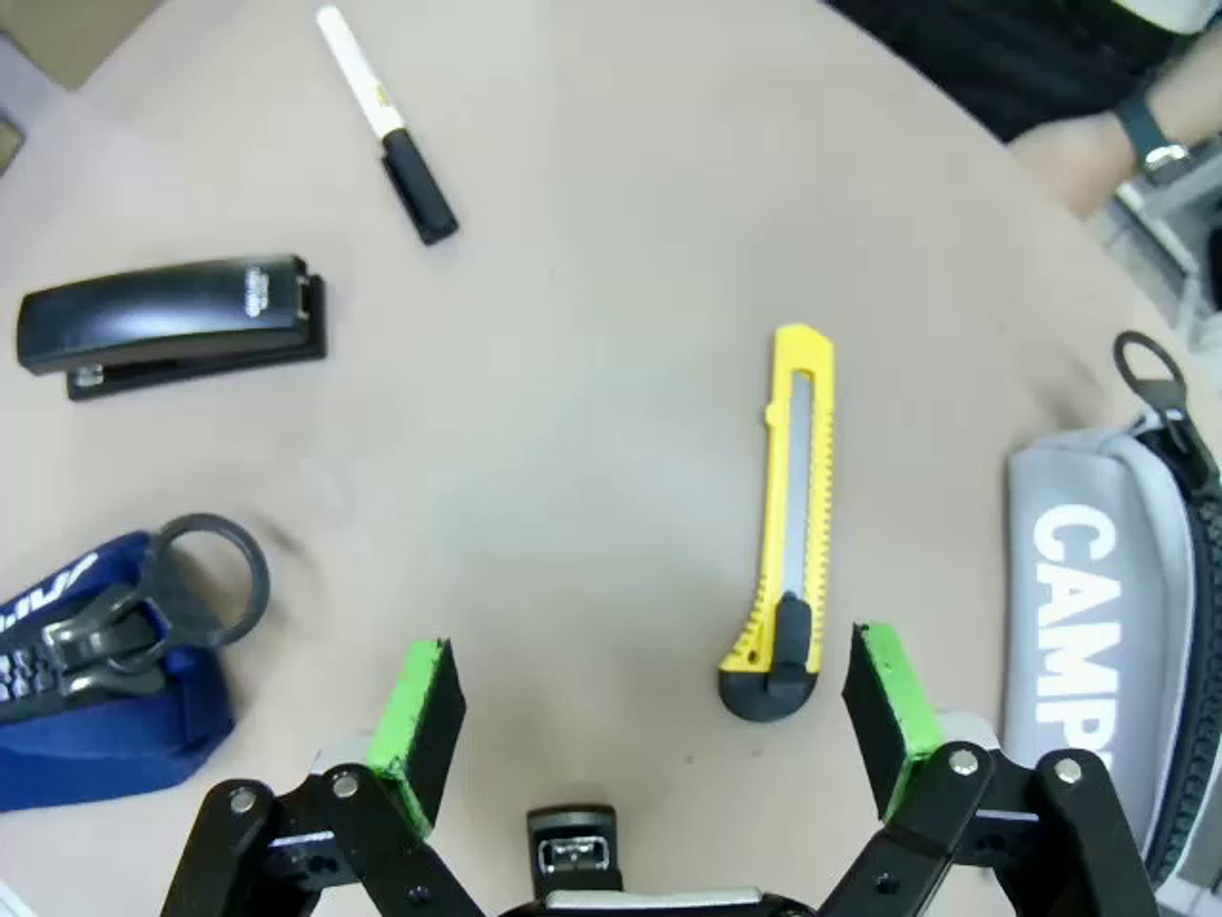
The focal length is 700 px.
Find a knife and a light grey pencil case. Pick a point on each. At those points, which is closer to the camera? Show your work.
Knife: pixel (793, 518), depth ≈ 25.1 cm
Light grey pencil case: pixel (1117, 612), depth ≈ 22.3 cm
Depths: 22.3 < 25.1
Closer to the camera: light grey pencil case
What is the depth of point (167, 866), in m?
0.213
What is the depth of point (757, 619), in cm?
24.5
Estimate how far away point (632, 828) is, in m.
0.238
